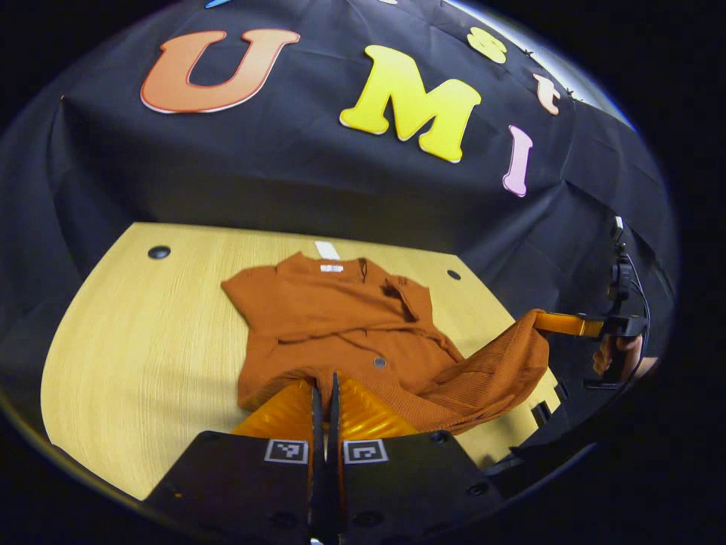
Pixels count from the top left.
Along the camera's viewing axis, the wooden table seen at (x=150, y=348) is 22.3 centimeters out.
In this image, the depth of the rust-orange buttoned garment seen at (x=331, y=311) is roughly 39.8 centimeters.
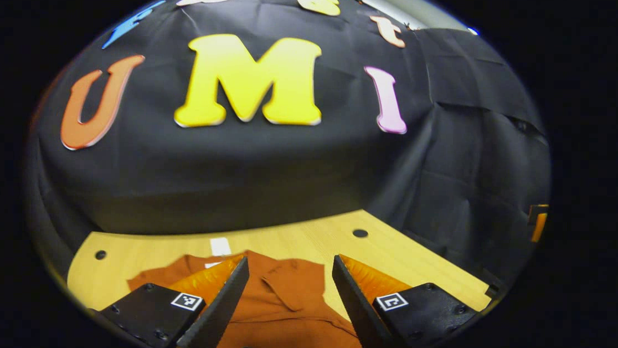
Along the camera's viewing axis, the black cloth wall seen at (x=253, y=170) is 41.0 centimeters out.
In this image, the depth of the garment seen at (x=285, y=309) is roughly 21.1 centimeters.
